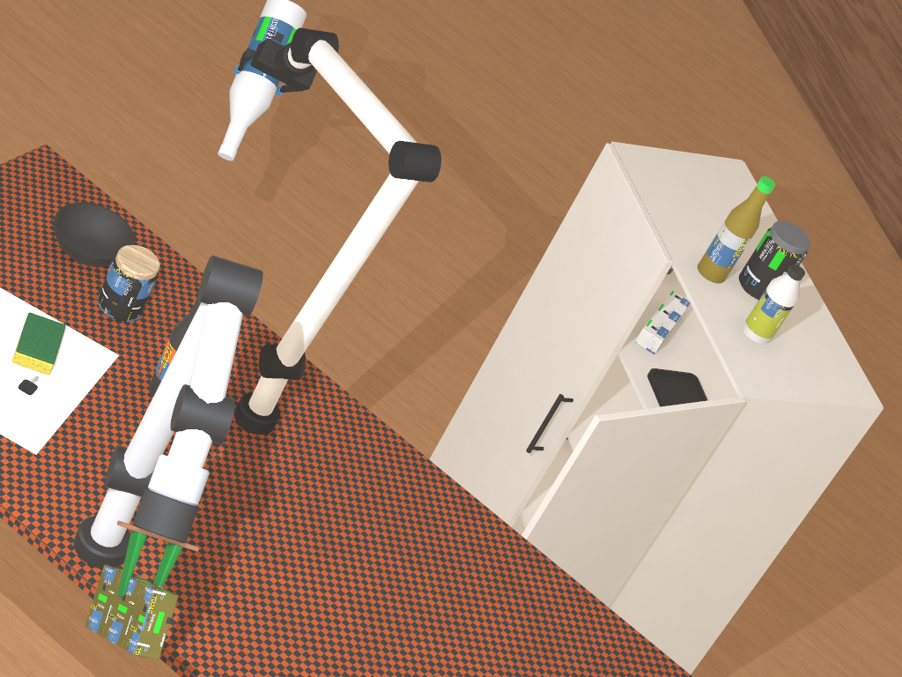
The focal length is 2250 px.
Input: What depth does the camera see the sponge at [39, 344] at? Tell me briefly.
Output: Somewhere near 3.76 m.
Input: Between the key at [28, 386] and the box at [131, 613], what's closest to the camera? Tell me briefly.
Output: It's the box.
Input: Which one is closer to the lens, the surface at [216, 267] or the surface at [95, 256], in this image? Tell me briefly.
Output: The surface at [216, 267] is nearer the lens.
